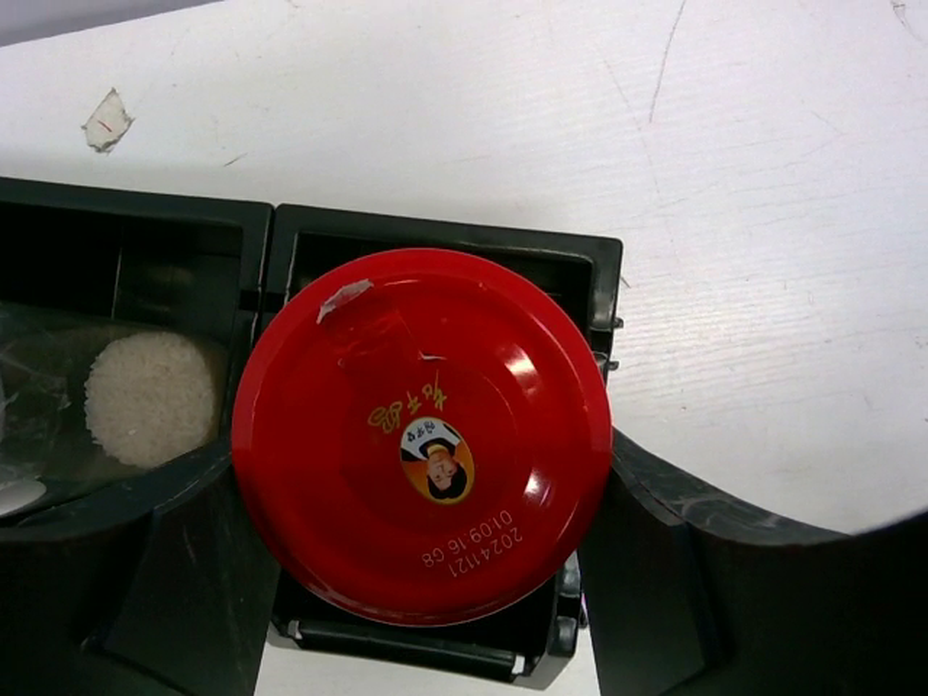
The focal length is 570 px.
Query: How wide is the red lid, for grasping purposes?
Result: About 7.0 cm
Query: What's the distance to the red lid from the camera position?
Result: About 10.7 cm
